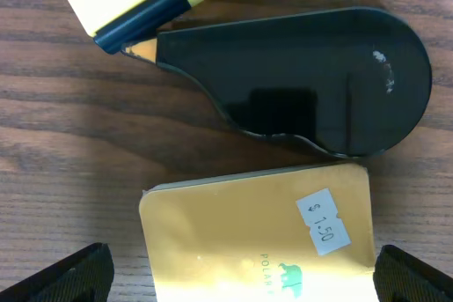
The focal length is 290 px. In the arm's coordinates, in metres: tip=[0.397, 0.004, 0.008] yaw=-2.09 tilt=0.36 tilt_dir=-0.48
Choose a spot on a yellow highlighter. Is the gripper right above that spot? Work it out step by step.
Yellow highlighter: at (120, 21)
Spot straight below the gripper: (239, 253)
Offset right in the picture ≈ -0.039 m
Offset up in the picture ≈ 0.077 m
Picture right, in the arm's axes = (cos(yaw), sin(yaw)) = (cos(-2.09), sin(-2.09)) = (-0.496, -0.868)
Picture up, in the arm's axes = (-sin(yaw), cos(yaw)) = (0.868, -0.496)
Move = offset right × picture right + offset up × picture up = -0.039 × (-0.496, -0.868) + 0.077 × (0.868, -0.496) = (0.086, -0.004) m
Goal = tip + move = (0.397, 0.004) + (0.086, -0.004) = (0.483, 0.000) m
Distance to move = √(0.086² + (-0.004)²) = 0.086 m
Lined up (within 0.02 m)? 0.086 ≥ 0.02, so no
